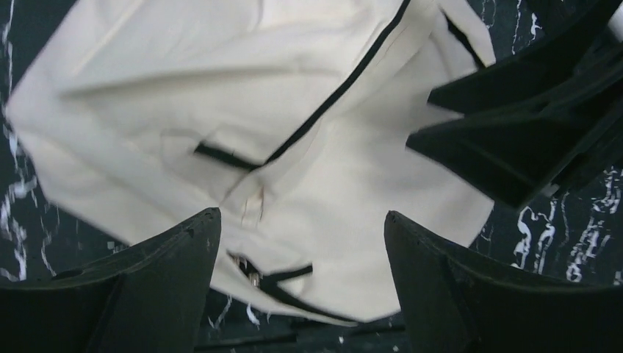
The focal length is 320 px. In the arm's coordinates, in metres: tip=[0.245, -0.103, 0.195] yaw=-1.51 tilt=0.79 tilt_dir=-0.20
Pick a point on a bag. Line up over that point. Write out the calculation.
Bag: at (239, 106)
Going straight down, the gripper lands at: (271, 189)
Offset right in the picture ~ -0.024 m
Offset up in the picture ~ 0.058 m
Picture right, in the arm's axes = (cos(yaw), sin(yaw)) = (cos(-1.51), sin(-1.51)) = (0.061, -0.998)
Picture up, in the arm's axes = (-sin(yaw), cos(yaw)) = (0.998, 0.061)
Move = offset right * picture right + offset up * picture up = -0.024 * (0.061, -0.998) + 0.058 * (0.998, 0.061) = (0.056, 0.027) m
Target = tip + move = (0.245, -0.103) + (0.056, 0.027) = (0.301, -0.076) m
Length of the move = sqrt(0.056**2 + 0.027**2) = 0.062 m
Lined up before the move (within 0.02 m)? 0.062 >= 0.02, so no
